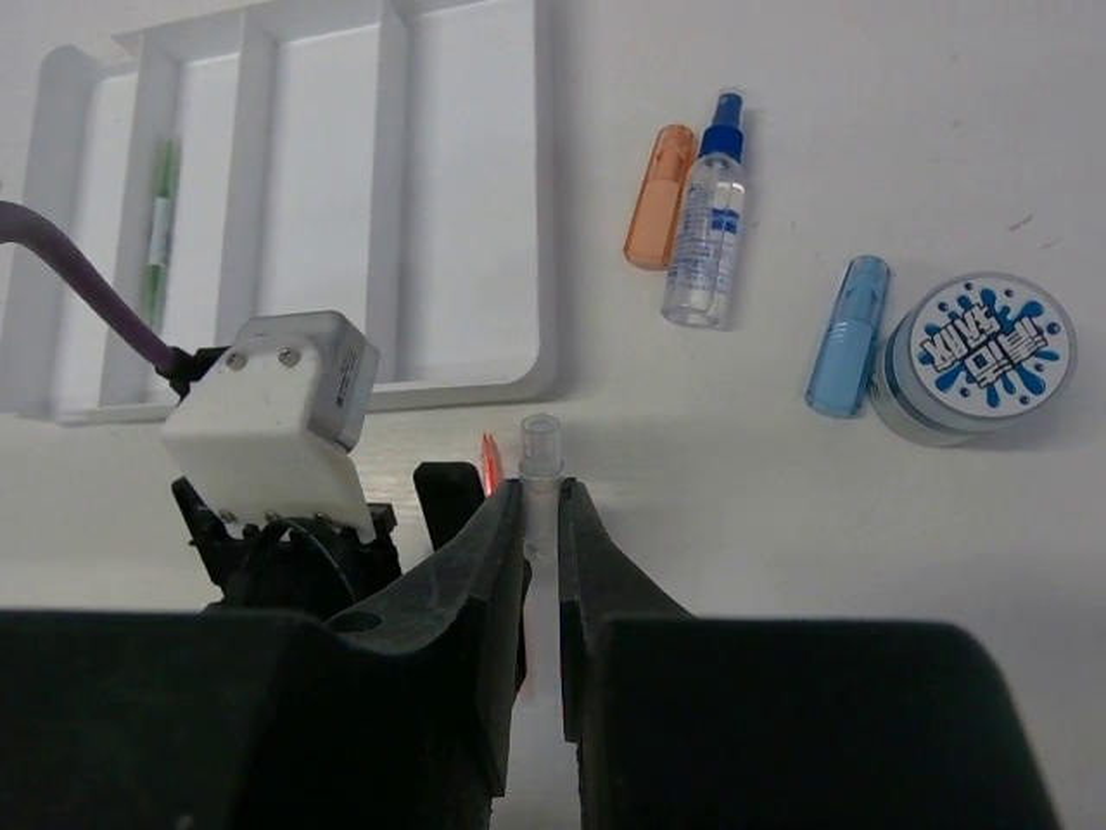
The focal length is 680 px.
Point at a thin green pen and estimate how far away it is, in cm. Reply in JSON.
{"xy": [170, 154], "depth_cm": 46.6}
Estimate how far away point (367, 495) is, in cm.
39.3
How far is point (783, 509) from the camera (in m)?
0.34
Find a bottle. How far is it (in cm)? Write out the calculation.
Location: (704, 260)
Endpoints: (693, 325), (728, 94)
Size in the image = √((728 − 693)² + (325 − 94)²) = 234 px
Actual size ≈ 12.8 cm
Distance from the camera = focal length × actual size / size in the image = 680 × 12.8 / 234 = 37.2 cm
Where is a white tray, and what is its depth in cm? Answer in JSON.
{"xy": [363, 137], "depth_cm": 43.3}
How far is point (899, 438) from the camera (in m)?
0.34
